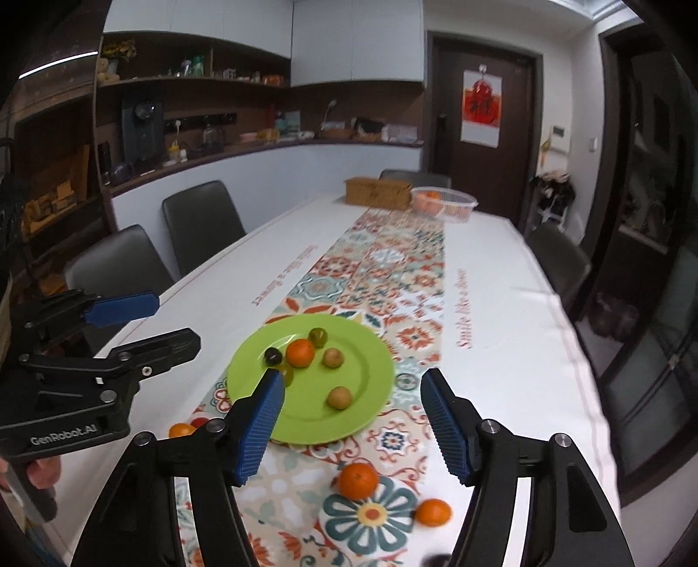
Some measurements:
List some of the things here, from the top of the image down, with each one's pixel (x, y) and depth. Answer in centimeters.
- red hanging decoration: [480, 105], 162.8 cm
- dark gray chair: [416, 179], 119.4 cm
- brown box: [385, 194], 97.6 cm
- white plastic basket: [443, 204], 89.8 cm
- dark gray chair: [202, 220], 100.3 cm
- dark gray chair: [566, 267], 52.7 cm
- green round fruit: [319, 336], 37.4 cm
- orange fruit: [300, 353], 34.0 cm
- green plate: [367, 370], 34.5 cm
- green round fruit: [287, 371], 32.3 cm
- orange fruit: [181, 429], 23.5 cm
- orange fruit: [356, 481], 20.6 cm
- orange fruit: [431, 512], 18.0 cm

